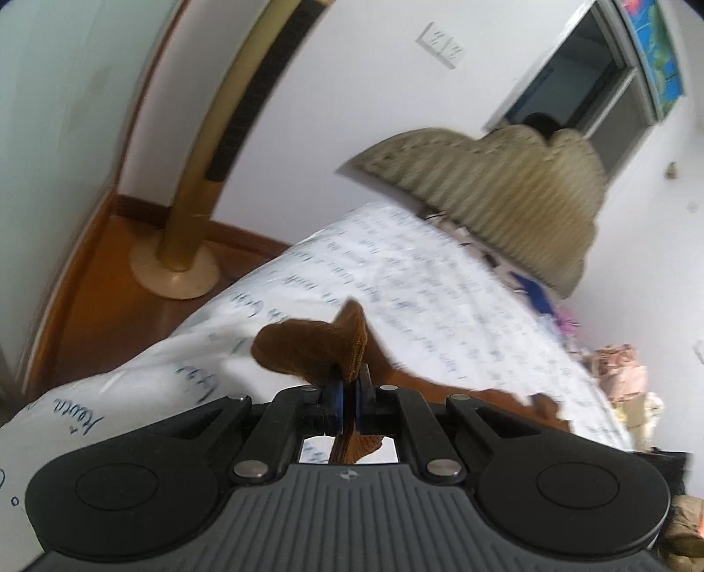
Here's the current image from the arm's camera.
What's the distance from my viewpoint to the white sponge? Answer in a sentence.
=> No white sponge in view, so I can't say.
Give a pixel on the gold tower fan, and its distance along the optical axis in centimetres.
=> (207, 176), 72.0 centimeters
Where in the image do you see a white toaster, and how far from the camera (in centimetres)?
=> I can't see the white toaster here.
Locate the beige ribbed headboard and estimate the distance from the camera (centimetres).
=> (506, 194), 126.1 centimeters
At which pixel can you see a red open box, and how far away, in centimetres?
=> I can't tell, because I don't see any red open box.
